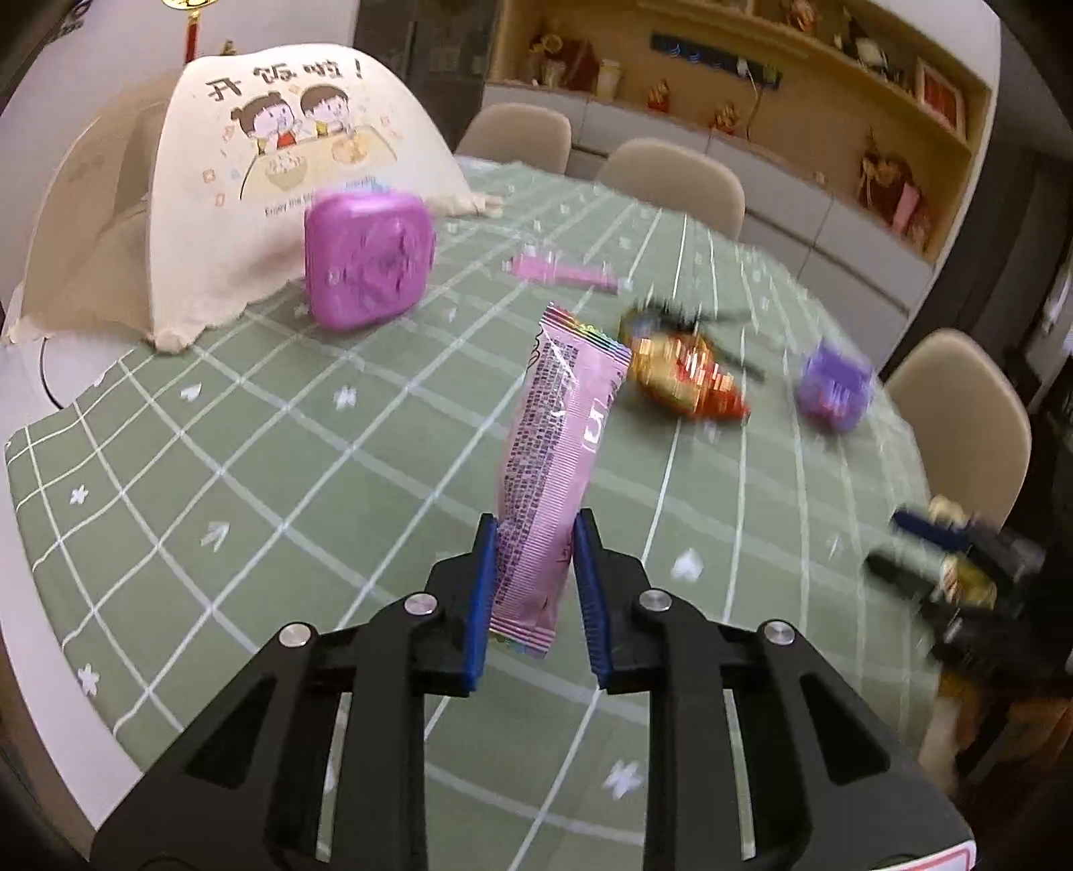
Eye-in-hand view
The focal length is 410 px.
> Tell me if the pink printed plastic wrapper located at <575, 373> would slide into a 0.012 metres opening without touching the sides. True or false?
false
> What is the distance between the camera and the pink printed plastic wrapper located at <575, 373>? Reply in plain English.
The depth is 0.133 metres.
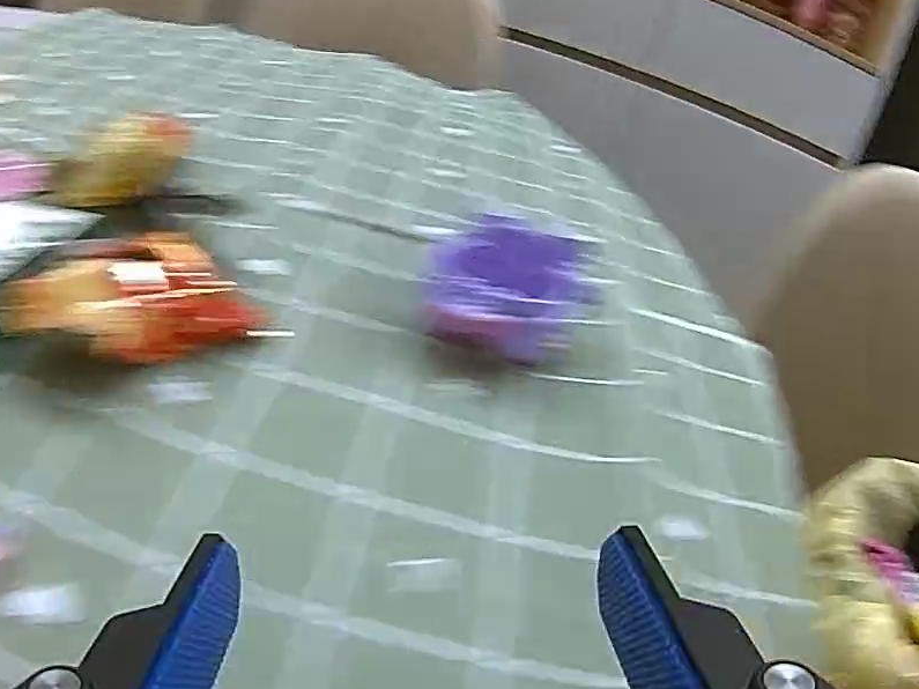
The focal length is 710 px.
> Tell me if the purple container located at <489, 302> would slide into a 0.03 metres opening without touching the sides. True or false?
false
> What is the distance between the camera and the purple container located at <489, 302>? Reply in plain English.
The depth is 0.285 metres.
